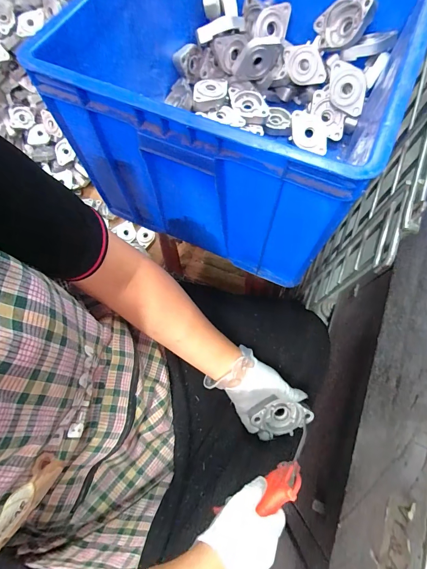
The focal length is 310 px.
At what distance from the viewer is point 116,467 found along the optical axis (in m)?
0.41

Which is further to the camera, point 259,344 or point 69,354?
point 259,344

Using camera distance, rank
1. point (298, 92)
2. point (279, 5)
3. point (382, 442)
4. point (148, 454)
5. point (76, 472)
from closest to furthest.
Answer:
point (382, 442)
point (76, 472)
point (148, 454)
point (279, 5)
point (298, 92)

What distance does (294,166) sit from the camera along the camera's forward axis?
300mm

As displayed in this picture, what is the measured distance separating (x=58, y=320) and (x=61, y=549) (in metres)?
0.35

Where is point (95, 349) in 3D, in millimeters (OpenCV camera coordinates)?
(-124, 68, 322)

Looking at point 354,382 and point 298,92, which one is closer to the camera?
point 298,92

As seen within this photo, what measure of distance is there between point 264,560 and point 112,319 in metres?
0.32

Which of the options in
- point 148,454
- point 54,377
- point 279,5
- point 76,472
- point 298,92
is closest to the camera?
point 54,377

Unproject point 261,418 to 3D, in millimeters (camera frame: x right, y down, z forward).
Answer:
(78, 216, 494)

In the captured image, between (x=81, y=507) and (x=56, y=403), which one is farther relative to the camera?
(x=81, y=507)

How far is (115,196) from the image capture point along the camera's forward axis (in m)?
0.54

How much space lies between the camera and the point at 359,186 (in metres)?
0.29

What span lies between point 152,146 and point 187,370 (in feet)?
1.05

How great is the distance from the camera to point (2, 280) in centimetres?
20.6

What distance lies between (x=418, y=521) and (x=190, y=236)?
1.526ft

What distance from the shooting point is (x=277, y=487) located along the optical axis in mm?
376

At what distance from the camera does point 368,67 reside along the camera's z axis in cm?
59.5

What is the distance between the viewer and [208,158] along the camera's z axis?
0.33 metres

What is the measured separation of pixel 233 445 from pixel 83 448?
0.27m

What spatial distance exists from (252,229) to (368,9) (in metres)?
0.45

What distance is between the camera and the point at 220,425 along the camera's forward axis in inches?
20.65

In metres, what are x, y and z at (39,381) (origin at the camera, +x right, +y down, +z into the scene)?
(-0.131, 0.073, 0.232)
